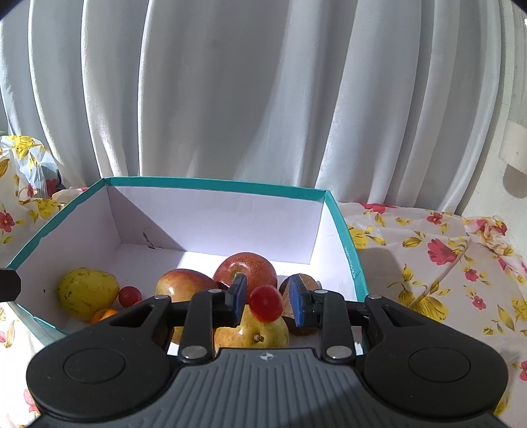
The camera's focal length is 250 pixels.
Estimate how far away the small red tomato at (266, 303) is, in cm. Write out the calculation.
Real span ~ 1.9 cm
Edges: (251, 311), (281, 296)
Span in pixels = sqrt((281 - 251)**2 + (311 - 296)**2) = 34 px
Depth = focal length * real span / span in pixels = 250 * 1.9 / 34 = 14.0 cm
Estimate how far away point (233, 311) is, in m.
0.090
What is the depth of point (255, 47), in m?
0.327
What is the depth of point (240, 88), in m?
0.368
